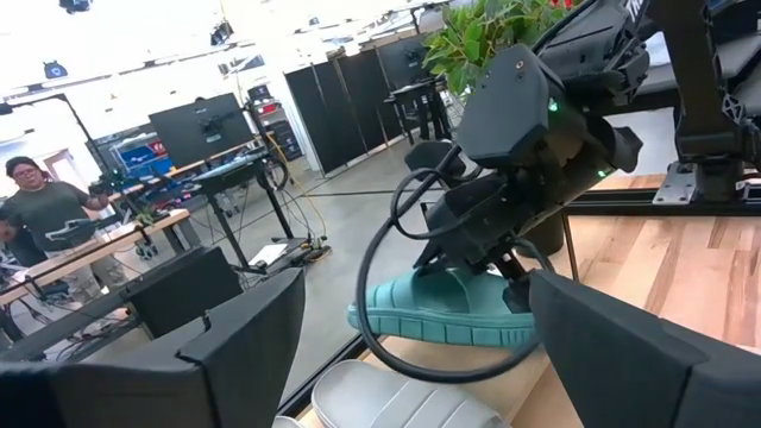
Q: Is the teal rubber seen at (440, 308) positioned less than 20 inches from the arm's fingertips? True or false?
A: true
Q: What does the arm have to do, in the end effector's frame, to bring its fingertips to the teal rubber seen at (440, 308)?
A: 1.7 inches right, then 5.9 inches down, then 8.5 inches forward
